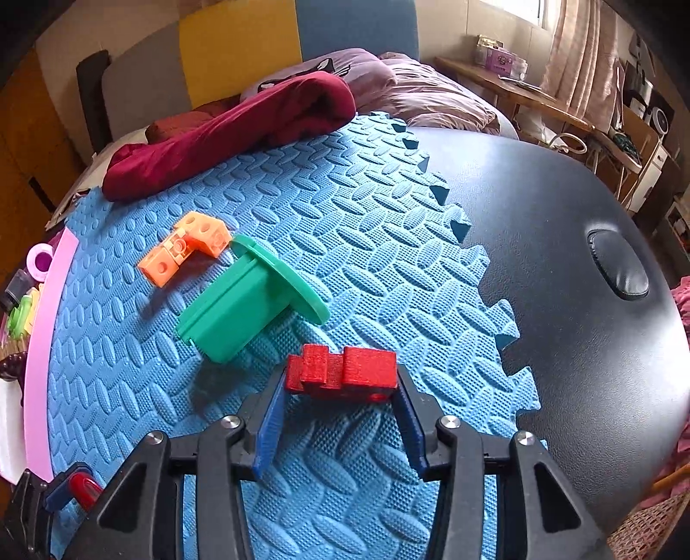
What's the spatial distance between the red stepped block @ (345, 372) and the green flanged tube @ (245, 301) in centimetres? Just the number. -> 5.6
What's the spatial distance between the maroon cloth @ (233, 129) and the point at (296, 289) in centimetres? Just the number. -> 20.8
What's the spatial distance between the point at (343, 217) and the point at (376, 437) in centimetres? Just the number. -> 14.5
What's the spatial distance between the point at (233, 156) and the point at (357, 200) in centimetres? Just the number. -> 15.7
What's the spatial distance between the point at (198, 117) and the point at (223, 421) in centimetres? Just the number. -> 67.7
